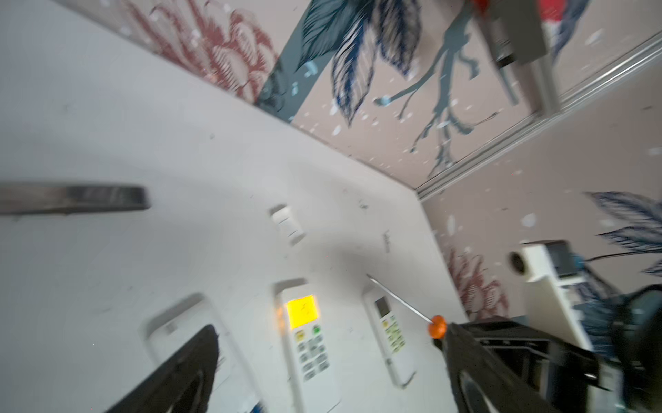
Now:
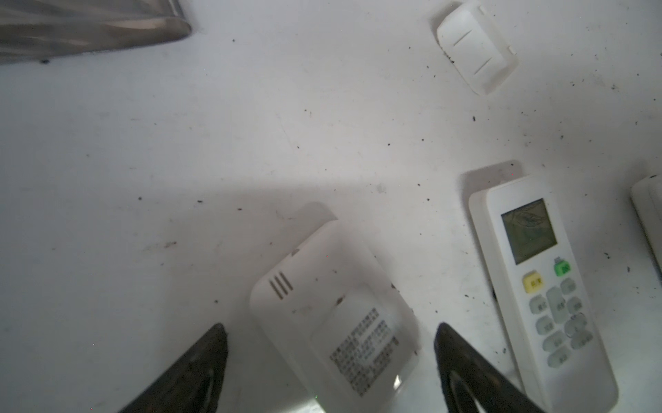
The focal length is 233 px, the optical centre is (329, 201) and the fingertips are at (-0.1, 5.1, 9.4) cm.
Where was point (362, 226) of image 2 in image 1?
[219, 305]
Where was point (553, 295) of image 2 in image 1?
[311, 343]
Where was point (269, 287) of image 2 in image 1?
[164, 329]
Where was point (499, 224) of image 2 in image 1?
[286, 307]
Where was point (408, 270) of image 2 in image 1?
[240, 329]
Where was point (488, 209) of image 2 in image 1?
[281, 299]
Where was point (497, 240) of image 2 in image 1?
[284, 314]
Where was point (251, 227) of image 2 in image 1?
[157, 302]
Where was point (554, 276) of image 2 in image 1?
[312, 333]
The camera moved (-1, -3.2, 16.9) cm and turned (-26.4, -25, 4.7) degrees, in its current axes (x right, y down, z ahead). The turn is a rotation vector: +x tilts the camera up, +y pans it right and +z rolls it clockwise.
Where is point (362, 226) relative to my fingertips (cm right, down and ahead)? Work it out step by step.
In image 1: (219, 305)
Lens distortion: small, but non-square pixels can throw off triangulation
Estimated depth ≈ 11.9 cm
Right of the camera = (x - centre x) · depth / focal length = (362 - 329) · 11.9 / 233 = 1.7 cm
Down from the camera = (y - centre y) · depth / focal length = (226 - 201) · 11.9 / 233 = 1.3 cm
Offset = (right, down, depth) - fingertips = (1.7, 1.3, 11.9) - (-0.1, 5.1, 9.4) = (1.8, -3.8, 2.5) cm
Between the fingers? no
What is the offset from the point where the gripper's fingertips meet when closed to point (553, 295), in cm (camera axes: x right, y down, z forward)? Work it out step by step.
In image 1: (311, 343)
Lens distortion: small
Without the rotation = (311, 343) rotated by (26.4, 25, -4.7) degrees = (420, 222)
Parallax in x = 420 - 553 = -133 px
Pixels from centre = 420 - 329 = 91 px
Depth = (focal length · move right - pixels from centre · move ahead) / parallax = (233 · (-1) - 91 · 16.9) / (-133) = (-233 - 1537.9) / (-133) = -1770.9 / (-133) = 13.3 cm
Right of the camera ≈ 12.8 cm
Down from the camera ≈ 5.0 cm
Offset = (right, down, depth) - fingertips = (12.8, 5.0, 13.3) - (-0.1, 5.1, 9.4) = (12.9, -0.1, 3.9) cm
Between the fingers? no
